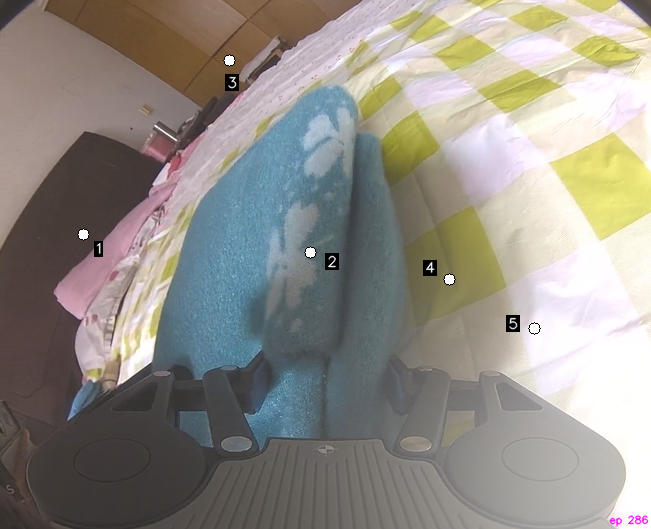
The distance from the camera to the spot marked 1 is 104.0 centimeters.
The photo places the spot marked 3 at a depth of 184.8 centimeters.
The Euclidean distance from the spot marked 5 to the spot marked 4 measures 5.3 centimeters.
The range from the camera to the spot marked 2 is 13.5 centimeters.
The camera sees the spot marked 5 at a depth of 10.9 centimeters.
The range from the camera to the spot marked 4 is 15.1 centimeters.
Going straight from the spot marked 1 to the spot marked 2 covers 140.4 centimeters.
